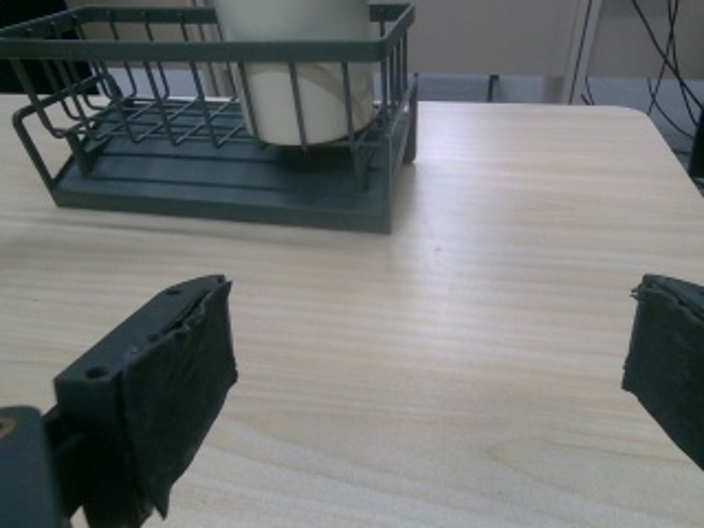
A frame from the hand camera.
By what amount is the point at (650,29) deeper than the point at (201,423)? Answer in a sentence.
The camera's distance to the point at (650,29) is greater than its distance to the point at (201,423) by 1183 millimeters.
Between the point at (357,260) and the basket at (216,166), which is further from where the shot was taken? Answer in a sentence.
For the basket at (216,166) versus the point at (357,260), the deeper object is the basket at (216,166).
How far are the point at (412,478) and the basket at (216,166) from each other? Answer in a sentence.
The estimated distance from the basket at (216,166) to the point at (412,478) is 230 millimeters.
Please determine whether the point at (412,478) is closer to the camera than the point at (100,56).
Yes
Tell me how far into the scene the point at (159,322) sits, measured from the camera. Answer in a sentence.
Seen from the camera, the point at (159,322) lies at a depth of 76 millimeters.
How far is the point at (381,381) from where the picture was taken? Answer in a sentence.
The camera is separated from the point at (381,381) by 195 millimeters.
